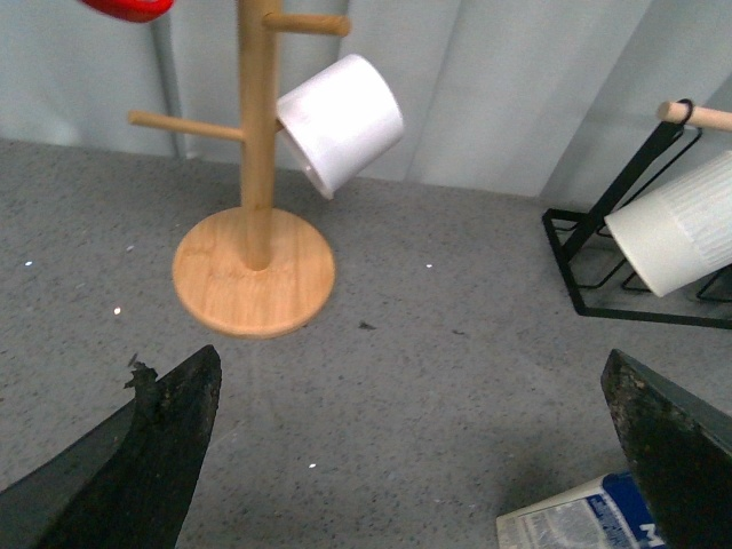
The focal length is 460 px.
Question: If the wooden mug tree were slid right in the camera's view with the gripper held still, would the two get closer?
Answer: yes

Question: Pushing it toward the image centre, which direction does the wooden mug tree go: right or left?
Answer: right

